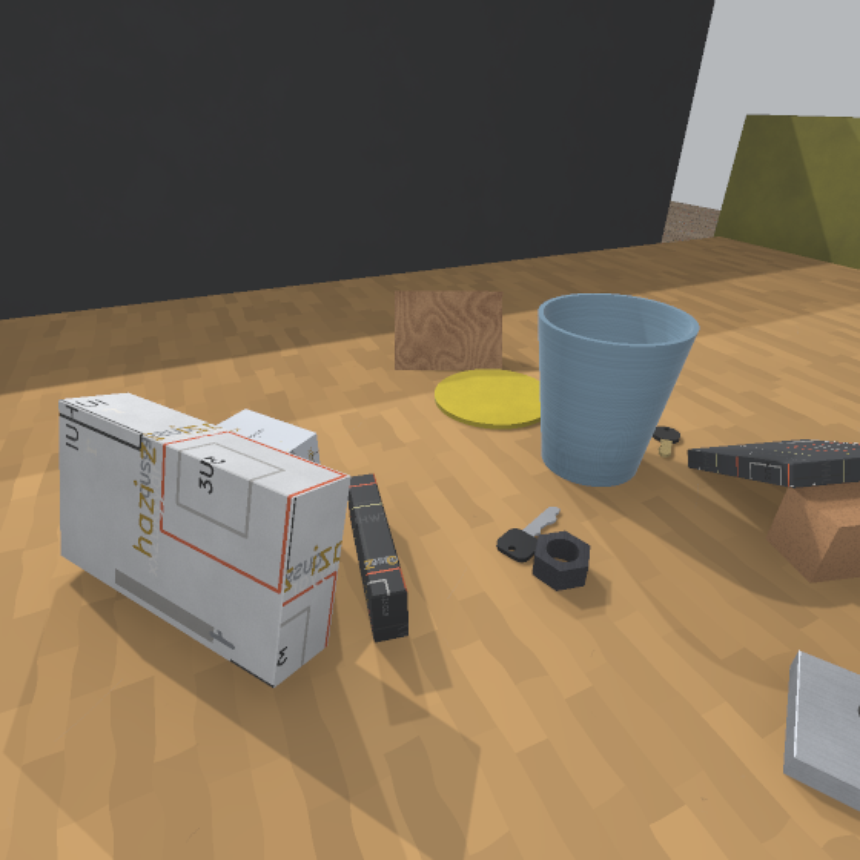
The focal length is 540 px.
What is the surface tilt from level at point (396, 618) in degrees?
90
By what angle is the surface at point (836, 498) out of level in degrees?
0
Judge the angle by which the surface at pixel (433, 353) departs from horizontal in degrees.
61
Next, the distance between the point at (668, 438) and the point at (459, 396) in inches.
6.0
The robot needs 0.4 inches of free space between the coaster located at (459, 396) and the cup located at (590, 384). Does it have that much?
Yes.
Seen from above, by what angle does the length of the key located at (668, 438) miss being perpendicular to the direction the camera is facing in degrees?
76
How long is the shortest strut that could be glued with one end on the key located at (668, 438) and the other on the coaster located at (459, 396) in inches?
2.9
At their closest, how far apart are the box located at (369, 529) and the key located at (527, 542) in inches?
2.2
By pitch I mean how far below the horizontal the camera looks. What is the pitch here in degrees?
31
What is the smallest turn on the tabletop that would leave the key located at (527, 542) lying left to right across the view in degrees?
47
